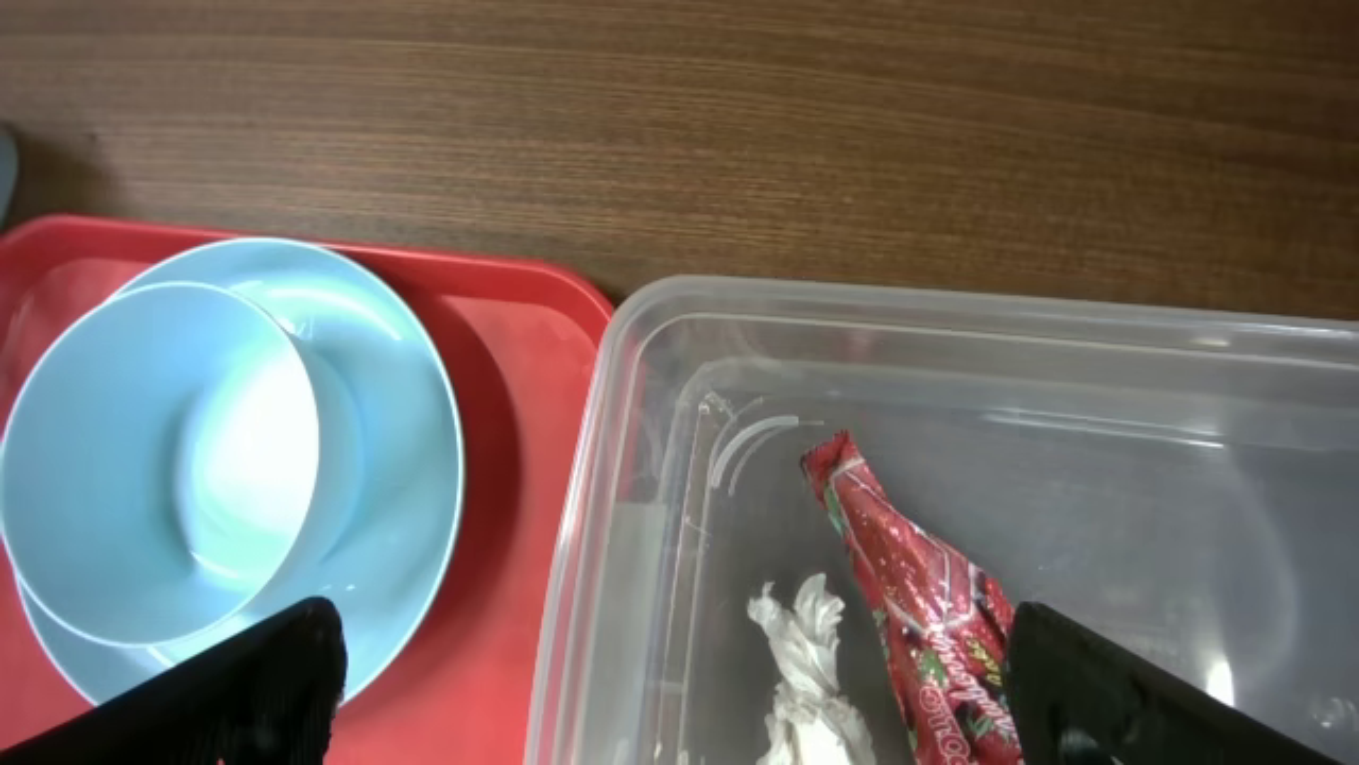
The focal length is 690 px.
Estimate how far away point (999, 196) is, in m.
0.252
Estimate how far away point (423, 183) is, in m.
0.285
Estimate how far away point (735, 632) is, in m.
0.236
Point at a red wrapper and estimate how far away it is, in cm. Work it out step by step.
Pixel: (937, 602)
Opposite edges: (875, 619), (988, 575)
Apparent span = √((988 - 875)² + (619 - 575)²) = 121 px
Real span ≈ 3.8 cm
Distance = focal length · real span / apparent span = 690 · 3.8 / 121 = 21.7 cm
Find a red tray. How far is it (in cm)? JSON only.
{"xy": [512, 311], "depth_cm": 26.6}
